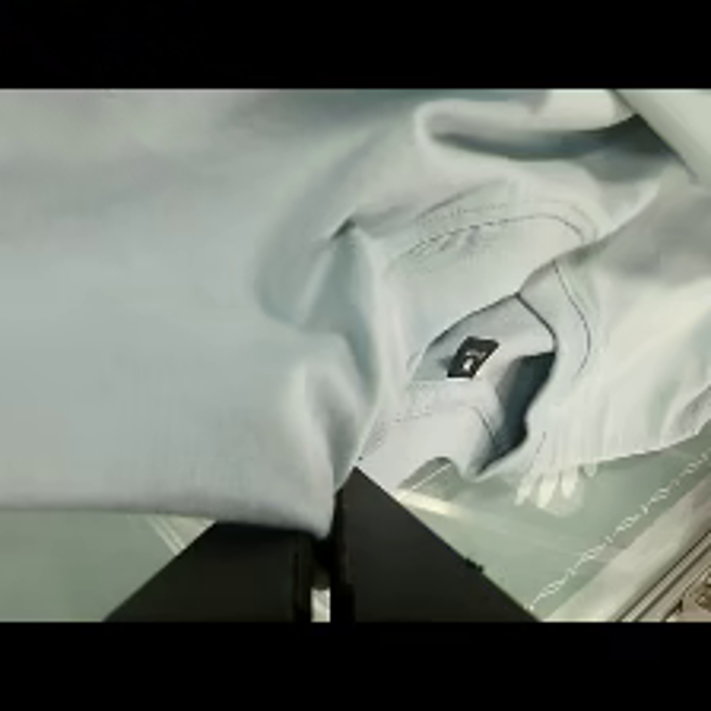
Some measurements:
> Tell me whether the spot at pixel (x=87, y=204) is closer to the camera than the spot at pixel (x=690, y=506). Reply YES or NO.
YES.
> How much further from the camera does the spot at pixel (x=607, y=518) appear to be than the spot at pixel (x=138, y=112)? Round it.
Just about 9 in.
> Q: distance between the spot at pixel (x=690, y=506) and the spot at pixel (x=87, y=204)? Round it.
Approximately 17 in.
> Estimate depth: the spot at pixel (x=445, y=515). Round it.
The depth is 12 in.
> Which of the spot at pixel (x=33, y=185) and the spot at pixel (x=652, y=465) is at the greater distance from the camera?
It's the spot at pixel (x=652, y=465).
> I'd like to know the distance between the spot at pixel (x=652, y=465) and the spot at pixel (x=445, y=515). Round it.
Roughly 7 in.
